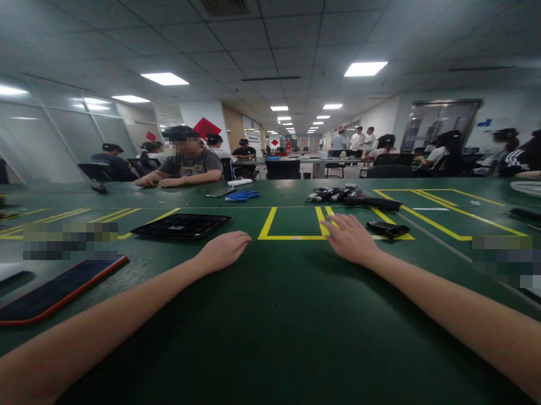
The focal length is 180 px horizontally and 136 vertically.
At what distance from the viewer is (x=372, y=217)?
550 mm

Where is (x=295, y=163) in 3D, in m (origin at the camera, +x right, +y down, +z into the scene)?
(0.314, -0.631, 2.124)

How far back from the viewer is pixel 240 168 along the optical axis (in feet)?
10.592

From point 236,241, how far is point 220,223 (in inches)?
8.08

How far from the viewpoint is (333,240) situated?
14.19 inches

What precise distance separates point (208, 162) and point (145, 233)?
107.4cm

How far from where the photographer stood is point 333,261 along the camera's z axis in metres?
0.354

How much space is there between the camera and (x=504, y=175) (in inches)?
53.96

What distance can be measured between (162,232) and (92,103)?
296.67 inches

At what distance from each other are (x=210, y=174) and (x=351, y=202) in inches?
41.18

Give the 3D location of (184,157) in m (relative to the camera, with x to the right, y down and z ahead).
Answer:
(-0.708, -0.498, 1.540)

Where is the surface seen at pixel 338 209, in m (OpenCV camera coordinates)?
(0.262, 0.037, 0.643)

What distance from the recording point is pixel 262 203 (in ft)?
2.478

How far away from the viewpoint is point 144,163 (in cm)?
302.9

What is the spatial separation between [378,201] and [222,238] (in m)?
0.548

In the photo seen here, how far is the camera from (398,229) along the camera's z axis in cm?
41.8

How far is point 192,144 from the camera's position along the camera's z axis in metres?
1.366

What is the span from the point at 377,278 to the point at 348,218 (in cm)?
15.7
